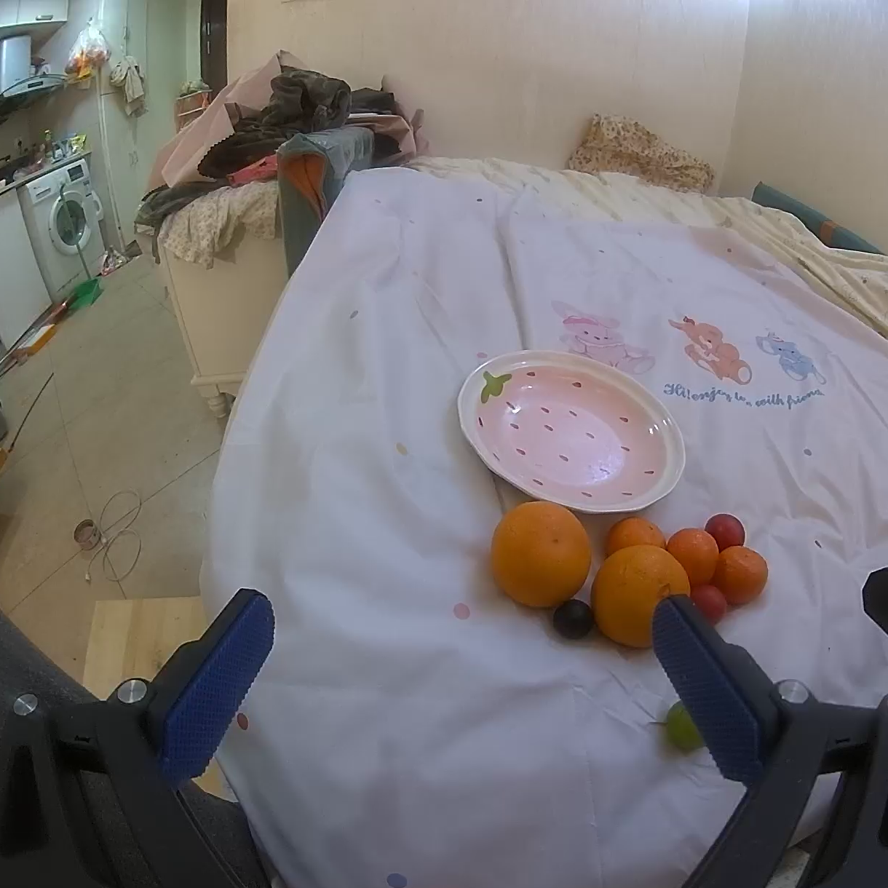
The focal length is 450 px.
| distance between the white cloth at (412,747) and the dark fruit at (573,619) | 0.115 meters |
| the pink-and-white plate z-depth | 0.394 meters |
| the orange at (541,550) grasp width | 0.059 meters |
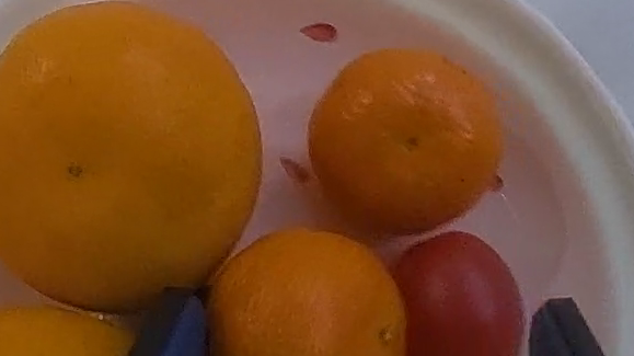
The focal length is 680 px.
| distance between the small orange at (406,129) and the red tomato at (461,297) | 0.038 meters |
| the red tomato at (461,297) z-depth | 0.143 meters |
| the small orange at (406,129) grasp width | 0.043 meters |
